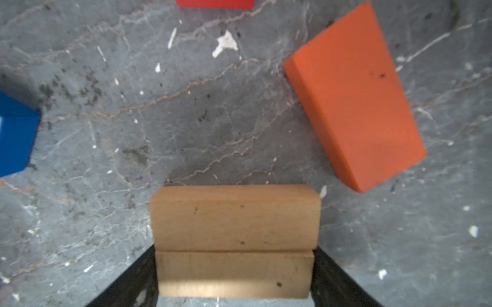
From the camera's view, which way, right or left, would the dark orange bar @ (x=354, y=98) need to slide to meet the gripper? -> Left
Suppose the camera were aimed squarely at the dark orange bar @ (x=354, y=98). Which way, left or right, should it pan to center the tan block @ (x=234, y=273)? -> Left
